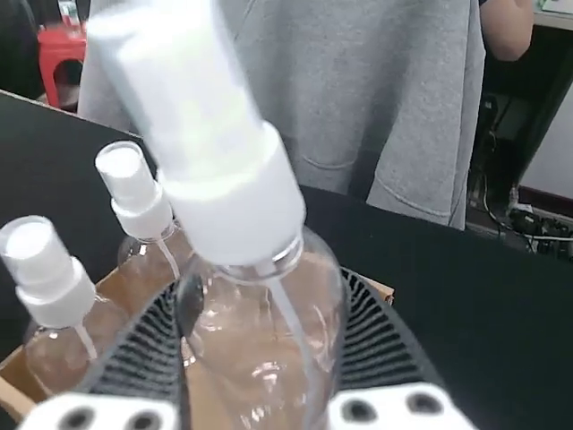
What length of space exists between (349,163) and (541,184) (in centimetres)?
126.1

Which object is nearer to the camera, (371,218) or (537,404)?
(537,404)

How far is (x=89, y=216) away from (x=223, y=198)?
0.317 metres

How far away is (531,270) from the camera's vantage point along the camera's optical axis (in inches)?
13.03

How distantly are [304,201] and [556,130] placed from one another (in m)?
1.361

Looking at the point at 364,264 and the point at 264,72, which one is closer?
the point at 364,264

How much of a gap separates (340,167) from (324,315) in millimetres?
481

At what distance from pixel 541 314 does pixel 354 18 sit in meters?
0.348

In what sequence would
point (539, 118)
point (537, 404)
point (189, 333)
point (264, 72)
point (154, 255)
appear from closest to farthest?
point (189, 333), point (154, 255), point (537, 404), point (264, 72), point (539, 118)

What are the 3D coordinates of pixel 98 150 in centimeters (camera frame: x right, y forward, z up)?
(-19.4, 43.1, 6.4)

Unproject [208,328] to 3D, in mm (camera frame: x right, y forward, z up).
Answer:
(-18, 102, -29)

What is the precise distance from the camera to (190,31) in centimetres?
6.5

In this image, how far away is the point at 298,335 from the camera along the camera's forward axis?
0.102 meters

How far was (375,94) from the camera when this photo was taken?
0.510 meters

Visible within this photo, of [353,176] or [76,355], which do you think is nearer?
[76,355]

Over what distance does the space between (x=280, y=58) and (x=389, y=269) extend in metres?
0.311

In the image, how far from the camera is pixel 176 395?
0.081m

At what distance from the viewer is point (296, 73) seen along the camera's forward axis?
0.511 meters

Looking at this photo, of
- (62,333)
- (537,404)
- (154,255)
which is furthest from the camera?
(537,404)

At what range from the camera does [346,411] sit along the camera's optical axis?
76 millimetres

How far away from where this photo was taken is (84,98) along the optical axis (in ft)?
1.982

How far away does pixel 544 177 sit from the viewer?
147.5 cm

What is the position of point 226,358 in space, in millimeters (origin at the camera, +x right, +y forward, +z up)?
(-14, 104, -38)
